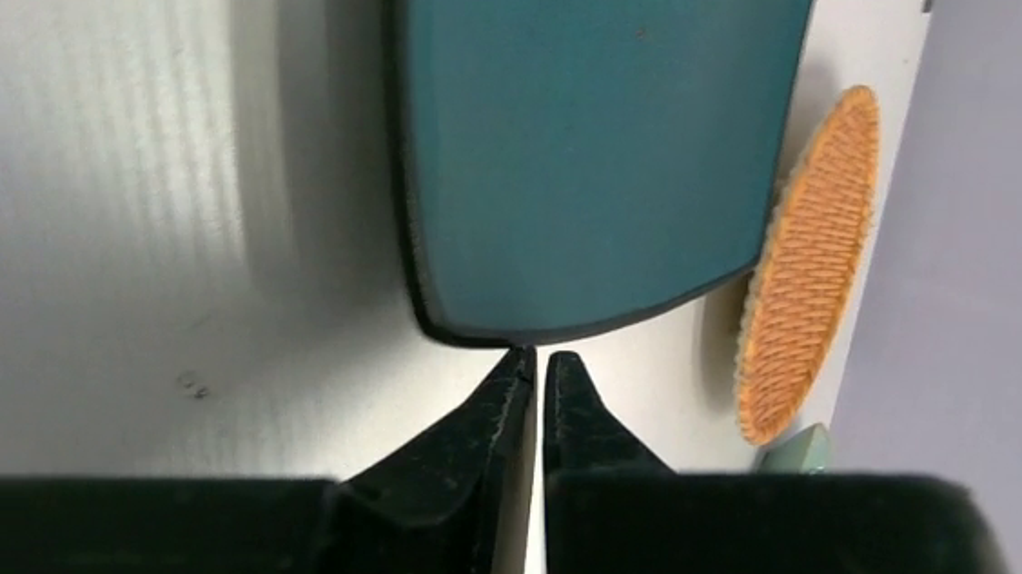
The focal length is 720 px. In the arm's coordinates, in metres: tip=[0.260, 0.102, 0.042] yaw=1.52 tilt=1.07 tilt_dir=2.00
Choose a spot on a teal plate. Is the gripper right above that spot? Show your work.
Teal plate: pixel (603, 4)
Where the gripper would land: (472, 341)
Error right in the picture ≈ 0.043 m
Error up in the picture ≈ 0.066 m
Picture right, in the arm's axes = (cos(yaw), sin(yaw)) = (cos(1.52), sin(1.52)) = (0.051, 0.999)
Picture up, in the arm's axes = (-sin(yaw), cos(yaw)) = (-0.999, 0.051)
Move = error right × picture right + error up × picture up = 0.043 × (0.051, 0.999) + 0.066 × (-0.999, 0.051) = (-0.064, 0.046) m
Target = tip + move = (0.260, 0.102) + (-0.064, 0.046) = (0.196, 0.148) m
Length of the move = √((-0.064)² + 0.046²) = 0.079 m
Lined up (within 0.02 m)? 0.079 ≥ 0.02, so no
